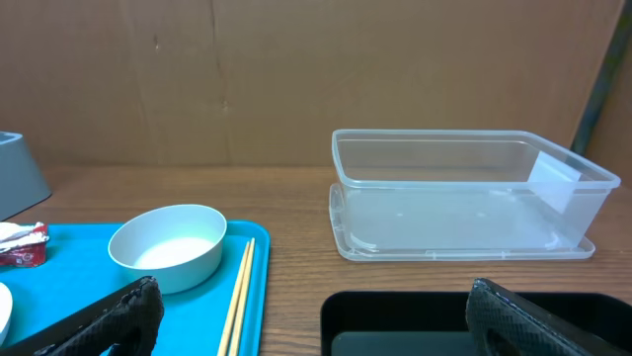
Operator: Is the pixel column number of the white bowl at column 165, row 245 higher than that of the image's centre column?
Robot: No
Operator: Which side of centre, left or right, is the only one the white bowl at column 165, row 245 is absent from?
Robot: Right
